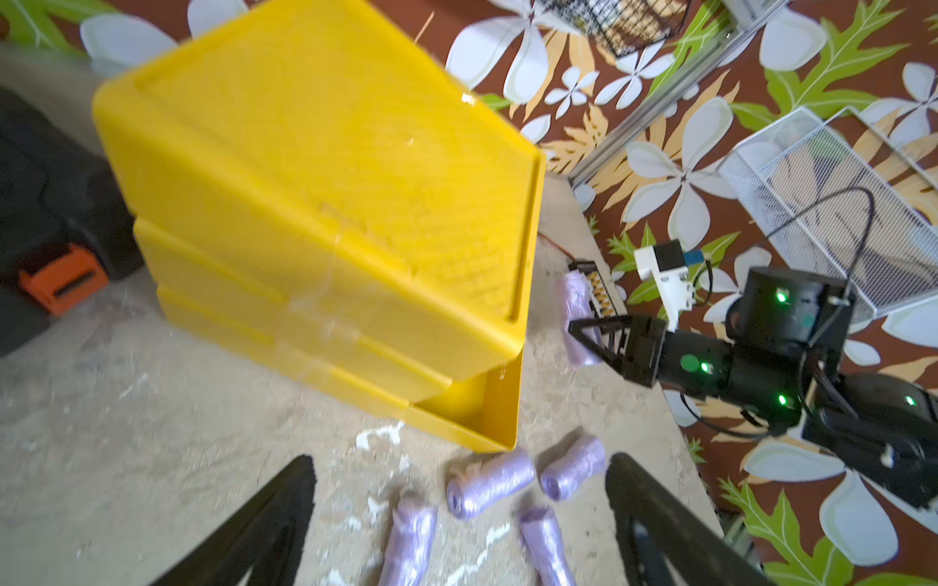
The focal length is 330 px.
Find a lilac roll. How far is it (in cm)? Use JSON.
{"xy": [486, 483], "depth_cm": 33.9}
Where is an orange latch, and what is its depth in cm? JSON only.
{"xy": [79, 283], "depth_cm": 23.0}
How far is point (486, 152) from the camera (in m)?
0.24
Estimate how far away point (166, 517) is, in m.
0.23
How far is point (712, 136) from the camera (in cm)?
62.5
